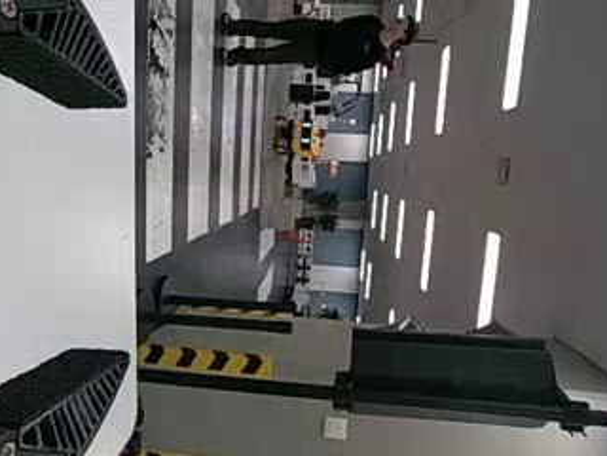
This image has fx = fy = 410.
When point [241, 156] and point [435, 257] are compared by camera distance, the farther is point [435, 257].
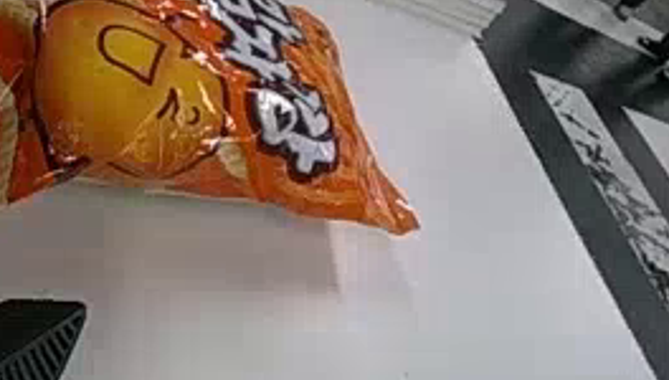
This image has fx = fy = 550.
When point [404, 16] and point [596, 24] are compared by camera distance, the farther is point [596, 24].
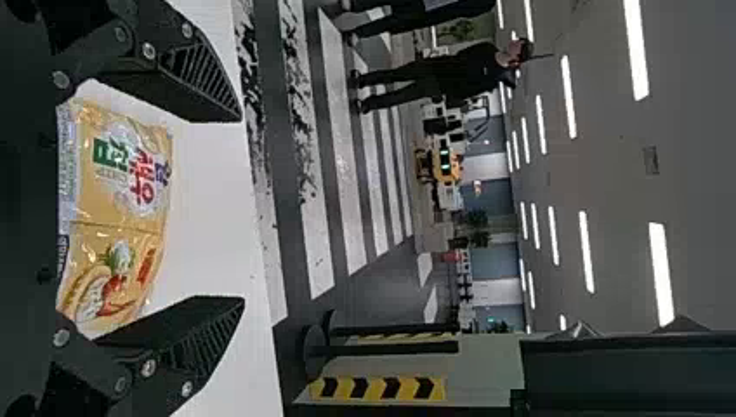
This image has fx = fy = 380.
When point [280, 176] and point [356, 125] are compared by camera distance, the farther is point [356, 125].
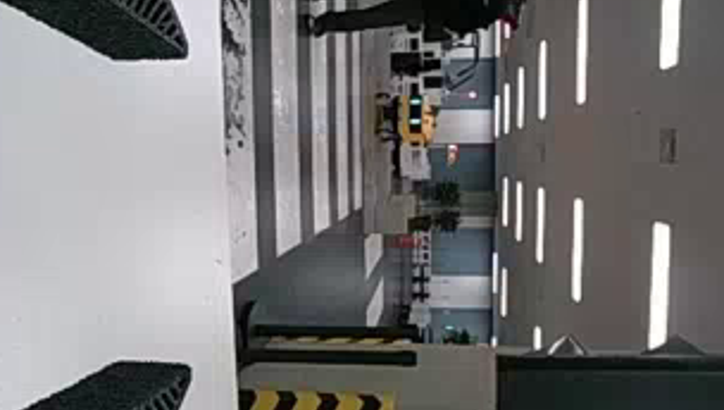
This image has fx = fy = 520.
When point [344, 356] and point [301, 301] are compared by camera distance, the farther is point [301, 301].
